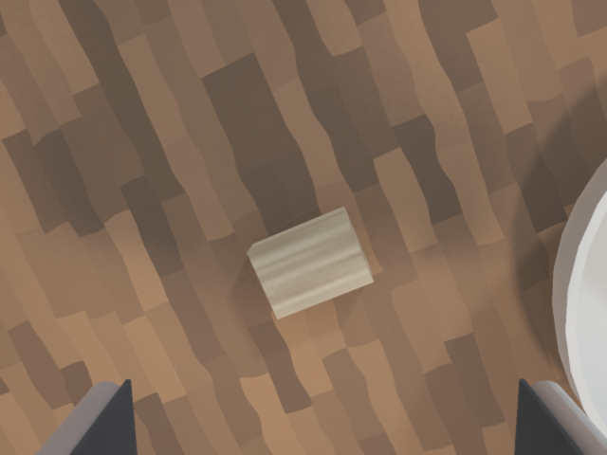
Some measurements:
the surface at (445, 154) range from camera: 21.2 cm
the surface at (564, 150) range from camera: 20.8 cm
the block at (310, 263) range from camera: 20.7 cm
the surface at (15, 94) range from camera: 21.9 cm
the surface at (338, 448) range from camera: 23.9 cm
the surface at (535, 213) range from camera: 21.3 cm
